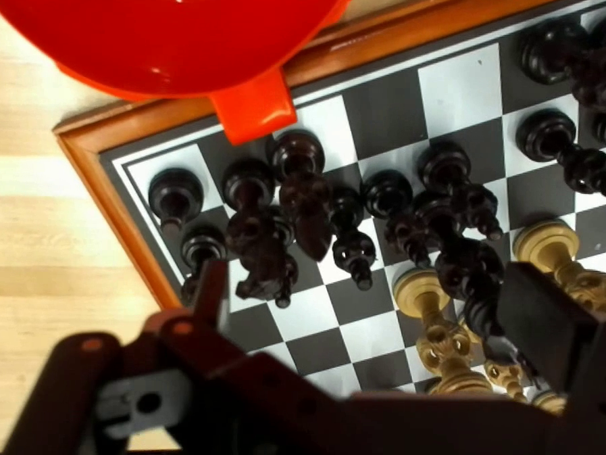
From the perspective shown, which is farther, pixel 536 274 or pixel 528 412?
pixel 536 274

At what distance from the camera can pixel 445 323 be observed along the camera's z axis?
287mm

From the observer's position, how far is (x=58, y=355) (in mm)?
100

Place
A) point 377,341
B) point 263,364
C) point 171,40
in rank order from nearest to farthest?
point 263,364 → point 171,40 → point 377,341

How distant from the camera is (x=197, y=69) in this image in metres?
0.188

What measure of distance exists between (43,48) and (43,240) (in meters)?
0.167

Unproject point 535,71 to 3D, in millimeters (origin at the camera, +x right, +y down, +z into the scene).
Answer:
(112, -75, 246)

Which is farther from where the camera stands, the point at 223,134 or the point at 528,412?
the point at 223,134

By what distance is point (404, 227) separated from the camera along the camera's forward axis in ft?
0.799

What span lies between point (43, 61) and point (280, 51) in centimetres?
14.1

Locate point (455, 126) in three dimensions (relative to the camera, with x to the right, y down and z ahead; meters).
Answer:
(0.080, -0.053, 0.267)

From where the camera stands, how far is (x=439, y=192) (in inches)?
10.89

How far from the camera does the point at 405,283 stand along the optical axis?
0.317 metres

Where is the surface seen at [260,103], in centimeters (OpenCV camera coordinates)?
(-1.7, -4.9, 19.3)

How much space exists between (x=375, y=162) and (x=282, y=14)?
0.347ft

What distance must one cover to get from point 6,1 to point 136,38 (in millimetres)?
48

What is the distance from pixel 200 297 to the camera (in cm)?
12.9

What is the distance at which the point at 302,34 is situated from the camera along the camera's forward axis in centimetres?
17.5

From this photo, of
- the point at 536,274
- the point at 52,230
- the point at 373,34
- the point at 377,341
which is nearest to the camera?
the point at 536,274

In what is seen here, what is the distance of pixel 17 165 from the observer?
0.893ft

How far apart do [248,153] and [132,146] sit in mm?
61

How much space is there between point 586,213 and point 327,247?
19.7 cm

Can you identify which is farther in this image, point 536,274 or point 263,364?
point 536,274
